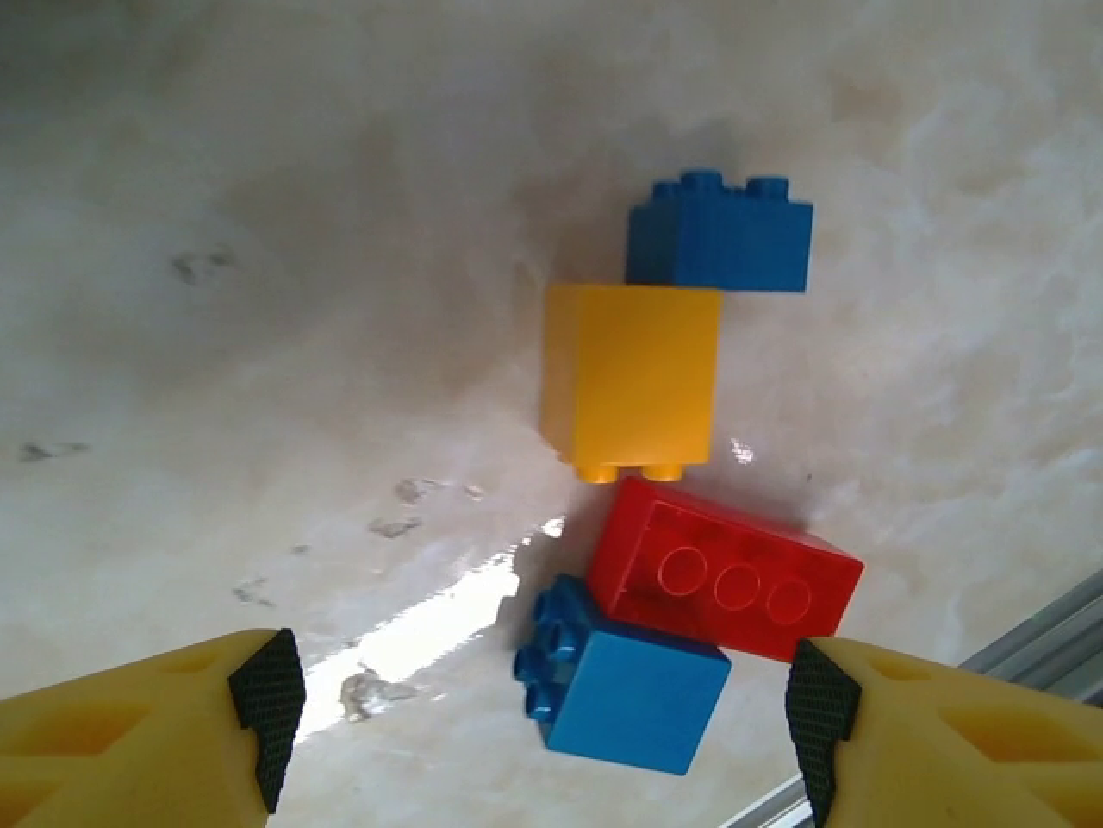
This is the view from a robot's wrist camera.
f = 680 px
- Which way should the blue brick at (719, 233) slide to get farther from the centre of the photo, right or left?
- right
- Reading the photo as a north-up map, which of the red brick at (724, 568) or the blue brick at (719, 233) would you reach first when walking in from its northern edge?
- the blue brick
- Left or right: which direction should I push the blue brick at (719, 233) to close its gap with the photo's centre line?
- left
